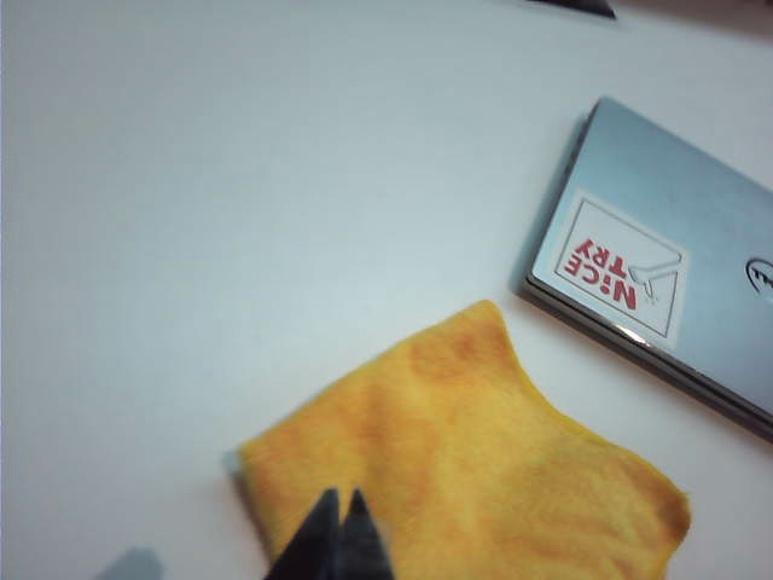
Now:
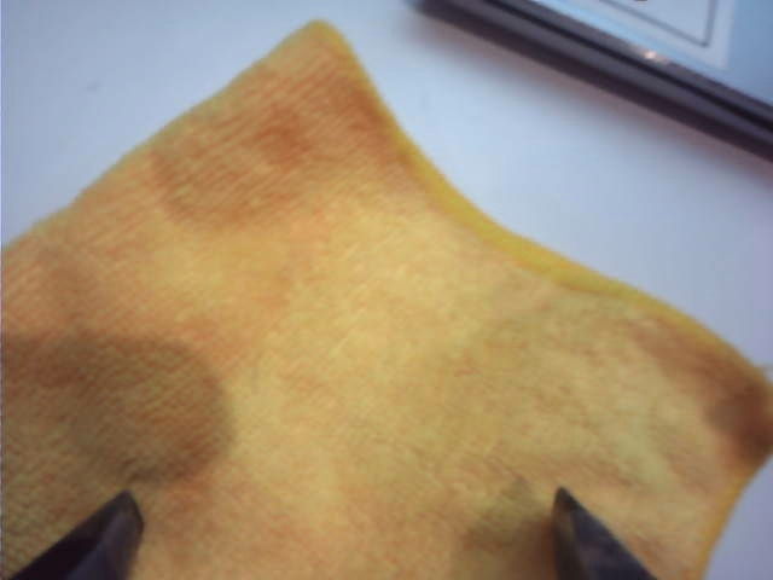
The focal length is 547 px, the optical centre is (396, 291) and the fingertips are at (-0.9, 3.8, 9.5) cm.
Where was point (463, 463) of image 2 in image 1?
[538, 515]
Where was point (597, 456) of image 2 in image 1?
[603, 520]
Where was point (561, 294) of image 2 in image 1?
[586, 444]
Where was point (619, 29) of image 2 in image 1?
[622, 323]
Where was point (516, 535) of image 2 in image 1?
[563, 550]
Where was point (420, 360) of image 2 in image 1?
[515, 465]
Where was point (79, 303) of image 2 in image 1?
[378, 401]
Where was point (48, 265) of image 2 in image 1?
[368, 382]
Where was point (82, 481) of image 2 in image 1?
[369, 485]
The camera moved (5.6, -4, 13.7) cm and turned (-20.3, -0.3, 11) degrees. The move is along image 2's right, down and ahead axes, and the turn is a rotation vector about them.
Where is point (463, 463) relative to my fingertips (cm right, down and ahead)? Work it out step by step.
In image 1: (538, 515)
Lens distortion: small
With the camera's turn undone = (538, 515) rotated by (20.3, 0.3, -11) degrees = (551, 282)
Parallax in y = 282 - 463 = -181 px
Pixels from centre = 282 - 291 = -9 px
Depth = (focal length * move down - pixels from centre * move ahead) / parallax = (547 * (-4) - (-9) * 13.7) / (-181) = (-2188 - (-123.3)) / (-181) = -2064.7 / (-181) = 11.4 cm
Right of the camera = (x - centre x) * depth / focal length = (463 - 396) * 11.4 / 547 = 1.4 cm
Down from the camera = (y - centre y) * depth / focal length = (463 - 291) * 11.4 / 547 = 3.6 cm
From the fingertips = (right, down, depth) - fingertips = (1.4, 3.6, 11.4) - (-0.9, 3.8, 9.5) = (2.3, -0.2, 1.9) cm
Is that point where the fingertips would close? no
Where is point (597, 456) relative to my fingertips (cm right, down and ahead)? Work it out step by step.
In image 1: (603, 520)
Lens distortion: small
With the camera's turn undone = (603, 520) rotated by (20.3, 0.3, -11) degrees = (612, 275)
Parallax in y = 275 - 456 = -181 px
Pixels from centre = 275 - 291 = -16 px
Depth = (focal length * move down - pixels from centre * move ahead) / parallax = (547 * (-4) - (-16) * 13.7) / (-181) = (-2188 - (-219.2)) / (-181) = -1968.8 / (-181) = 10.9 cm
Right of the camera = (x - centre x) * depth / focal length = (597 - 396) * 10.9 / 547 = 4.0 cm
Down from the camera = (y - centre y) * depth / focal length = (456 - 291) * 10.9 / 547 = 3.3 cm
From the fingertips = (right, down, depth) - fingertips = (4.0, 3.3, 10.9) - (-0.9, 3.8, 9.5) = (4.9, -0.5, 1.4) cm
Is that point where the fingertips would close? no
